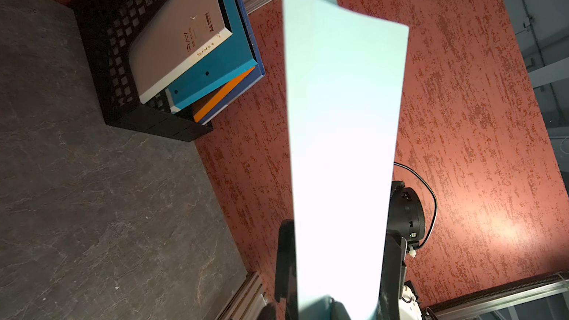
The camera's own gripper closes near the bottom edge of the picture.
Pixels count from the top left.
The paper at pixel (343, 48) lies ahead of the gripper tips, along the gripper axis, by 0.008 metres.
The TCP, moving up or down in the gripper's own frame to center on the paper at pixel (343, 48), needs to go 0.087 metres up.
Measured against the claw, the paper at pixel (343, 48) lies right.
